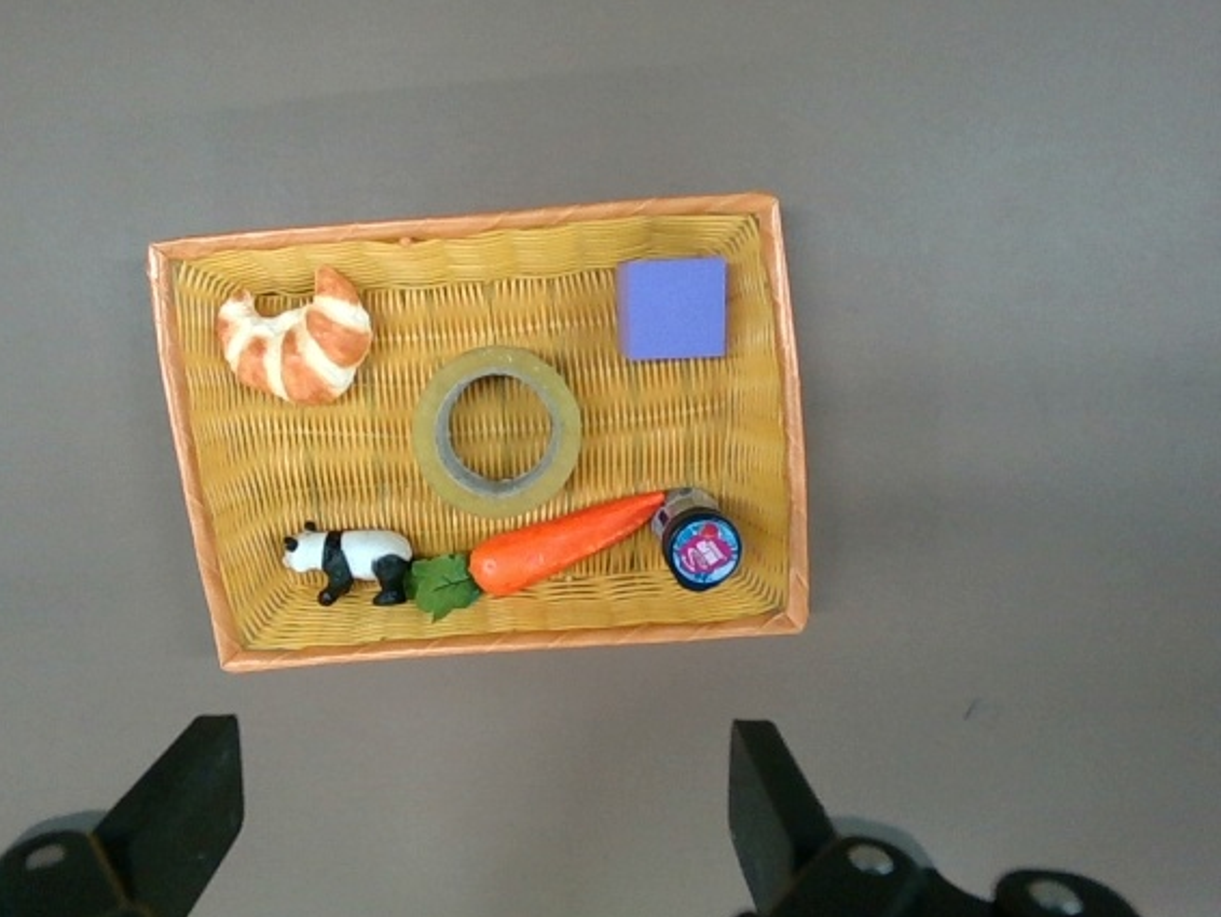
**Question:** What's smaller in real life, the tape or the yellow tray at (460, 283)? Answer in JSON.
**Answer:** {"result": "tape"}

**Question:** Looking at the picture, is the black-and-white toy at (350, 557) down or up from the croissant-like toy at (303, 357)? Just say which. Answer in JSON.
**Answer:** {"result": "down"}

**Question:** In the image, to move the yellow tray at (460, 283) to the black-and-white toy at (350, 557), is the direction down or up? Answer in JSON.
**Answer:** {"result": "down"}

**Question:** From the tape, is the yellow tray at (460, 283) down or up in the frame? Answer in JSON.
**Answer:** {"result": "up"}

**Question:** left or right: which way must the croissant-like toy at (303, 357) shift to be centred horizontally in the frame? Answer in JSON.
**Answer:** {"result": "right"}

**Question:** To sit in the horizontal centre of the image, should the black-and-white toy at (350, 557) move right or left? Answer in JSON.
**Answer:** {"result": "right"}

